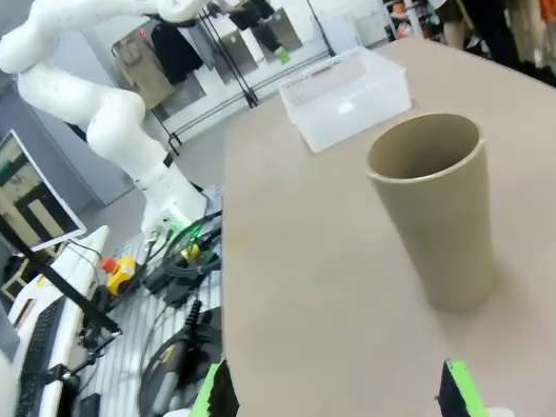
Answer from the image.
the beige cup seen at (421, 147) breadth: 3 inches
